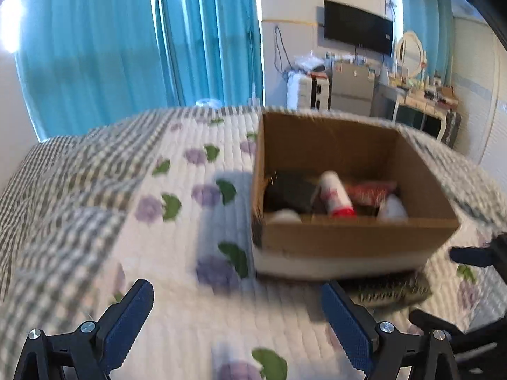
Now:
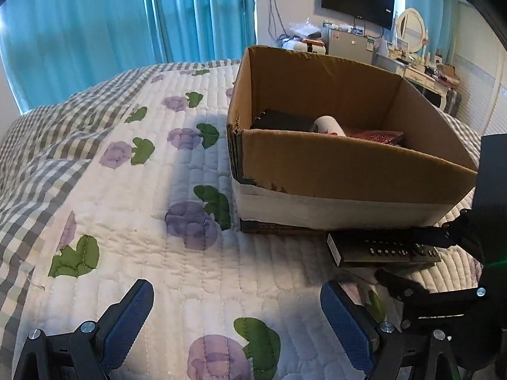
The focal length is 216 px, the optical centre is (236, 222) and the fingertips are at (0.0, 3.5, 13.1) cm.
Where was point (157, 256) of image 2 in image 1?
[192, 301]
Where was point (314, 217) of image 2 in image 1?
[316, 271]
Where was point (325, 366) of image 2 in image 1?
out of view
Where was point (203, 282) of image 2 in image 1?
[227, 321]
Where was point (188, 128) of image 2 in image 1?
[208, 184]
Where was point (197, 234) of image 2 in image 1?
[222, 283]
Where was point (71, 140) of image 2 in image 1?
[102, 189]
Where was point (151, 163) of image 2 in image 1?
[180, 219]
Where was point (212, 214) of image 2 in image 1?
[233, 266]
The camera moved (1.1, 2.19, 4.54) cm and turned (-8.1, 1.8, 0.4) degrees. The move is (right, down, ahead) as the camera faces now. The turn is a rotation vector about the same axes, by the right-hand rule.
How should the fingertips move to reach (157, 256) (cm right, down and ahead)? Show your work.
Match in image 1: (192, 301)
Lens distortion: small
Corrected for the turn = (192, 301) rotated by (8.1, -1.8, -0.4) degrees = (187, 269)
Shift in x = 187 − 157 = 30 px
Pixels from centre = 187 − 236 = -49 px
Depth = (focal length × move right − pixels from centre × move ahead) / shift = (216 × 1.1 − (-49) × 4.54) / 30 = (237.6 − (-222.46)) / 30 = 460.06 / 30 = 15.3 cm
Right of the camera ≈ -5.9 cm
Down from the camera ≈ 2.6 cm
Offset = (right, down, depth) − fingertips = (-5.9, 2.6, 15.3) − (0.0, 3.5, 13.1) = (-5.9, -0.9, 2.2) cm
Is that point where the fingertips would close? no
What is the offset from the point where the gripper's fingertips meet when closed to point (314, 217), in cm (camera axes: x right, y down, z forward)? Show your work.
Match in image 1: (316, 271)
Lens distortion: too large to triangulate
Depth by eye ≈ 14.6 cm
Right of the camera ≈ 5.5 cm
Down from the camera ≈ -0.3 cm
Offset = (right, down, depth) − fingertips = (5.5, -0.3, 14.6) − (0.0, 3.5, 13.1) = (5.5, -3.8, 1.5) cm
Is that point where the fingertips would close? no
